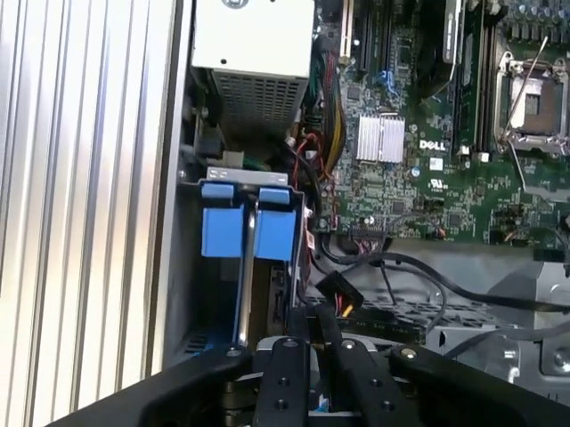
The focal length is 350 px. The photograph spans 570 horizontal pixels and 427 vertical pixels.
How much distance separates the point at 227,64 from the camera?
7.22 inches

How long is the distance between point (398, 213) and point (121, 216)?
0.27 meters

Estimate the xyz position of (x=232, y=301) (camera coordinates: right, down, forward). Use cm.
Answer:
(-5.1, 7.9, 33.2)

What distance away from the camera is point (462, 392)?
8.9cm

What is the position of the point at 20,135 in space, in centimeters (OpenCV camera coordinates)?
(-25.6, -7.9, 33.5)

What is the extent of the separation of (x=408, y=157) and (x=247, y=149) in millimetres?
156

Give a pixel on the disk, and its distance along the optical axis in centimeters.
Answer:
(223,229), 19.1 centimeters

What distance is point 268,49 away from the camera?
0.606 ft

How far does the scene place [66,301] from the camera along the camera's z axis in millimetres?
337

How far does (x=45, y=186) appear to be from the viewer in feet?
1.10

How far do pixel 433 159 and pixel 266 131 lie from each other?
0.549 ft

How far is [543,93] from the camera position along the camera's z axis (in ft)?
1.15

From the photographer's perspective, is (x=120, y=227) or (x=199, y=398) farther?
(x=120, y=227)

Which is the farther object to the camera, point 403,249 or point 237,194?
point 403,249

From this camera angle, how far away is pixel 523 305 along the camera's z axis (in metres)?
0.27

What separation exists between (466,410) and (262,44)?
180 mm

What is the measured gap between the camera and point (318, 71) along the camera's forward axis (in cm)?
27.9
